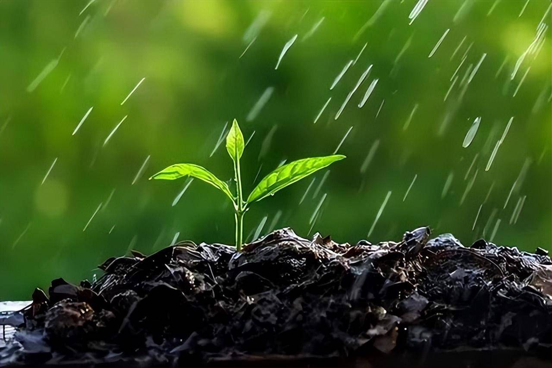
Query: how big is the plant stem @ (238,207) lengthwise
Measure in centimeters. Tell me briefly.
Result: Probably 3.9cm.
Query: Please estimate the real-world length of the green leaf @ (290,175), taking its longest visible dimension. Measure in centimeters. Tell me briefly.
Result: 4.4cm end to end.
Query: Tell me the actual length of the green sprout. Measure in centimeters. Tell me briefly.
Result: Estimated 8.3cm.
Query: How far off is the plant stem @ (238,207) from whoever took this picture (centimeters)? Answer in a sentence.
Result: The camera is 40.8cm from the plant stem @ (238,207).
